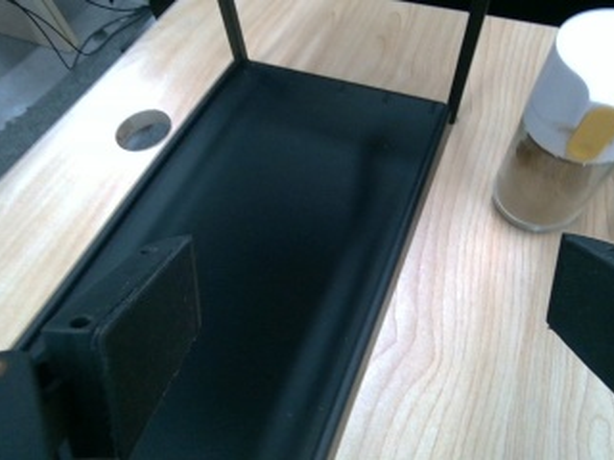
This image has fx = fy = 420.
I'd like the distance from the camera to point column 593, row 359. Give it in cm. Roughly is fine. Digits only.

8

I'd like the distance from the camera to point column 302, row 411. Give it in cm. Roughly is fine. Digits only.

21

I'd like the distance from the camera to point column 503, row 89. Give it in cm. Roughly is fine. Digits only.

32

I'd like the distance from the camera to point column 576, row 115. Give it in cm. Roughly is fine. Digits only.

17

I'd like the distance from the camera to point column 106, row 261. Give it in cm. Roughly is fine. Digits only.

27

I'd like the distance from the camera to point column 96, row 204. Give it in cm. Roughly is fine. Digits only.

29

